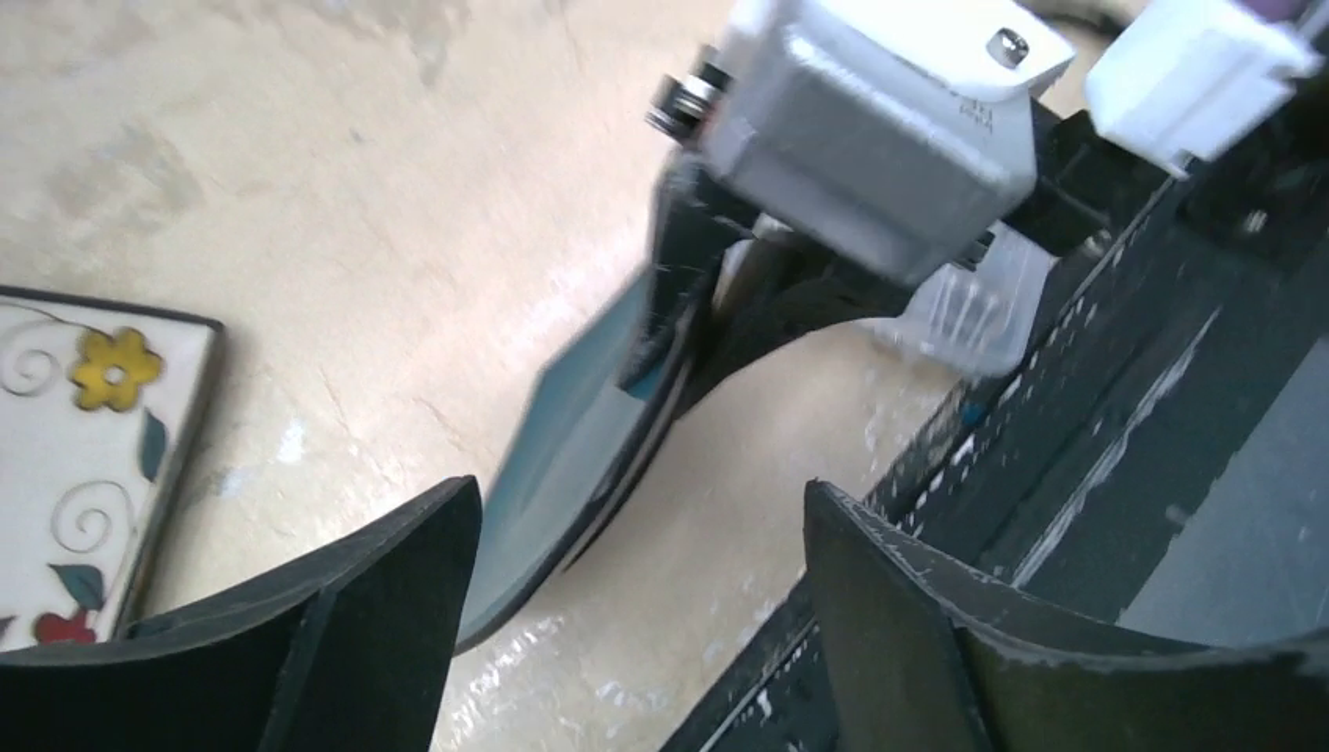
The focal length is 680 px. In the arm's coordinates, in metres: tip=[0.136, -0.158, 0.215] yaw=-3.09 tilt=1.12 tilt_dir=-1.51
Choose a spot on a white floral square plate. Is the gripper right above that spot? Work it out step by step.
White floral square plate: at (108, 364)
Going straight down, the gripper lands at: (658, 540)
Offset right in the picture ~ -0.296 m
Offset up in the picture ~ 0.087 m
Picture right, in the arm's axes = (cos(yaw), sin(yaw)) = (cos(-3.09), sin(-3.09)) = (-0.999, -0.052)
Picture up, in the arm's axes = (-sin(yaw), cos(yaw)) = (0.052, -0.999)
Move = offset right * picture right + offset up * picture up = -0.296 * (-0.999, -0.052) + 0.087 * (0.052, -0.999) = (0.300, -0.072) m
Target = tip + move = (0.136, -0.158) + (0.300, -0.072) = (0.436, -0.230) m
Distance to move = sqrt(0.300**2 + (-0.072)**2) = 0.309 m
Lined up (within 0.02 m)? 0.309 >= 0.02, so no
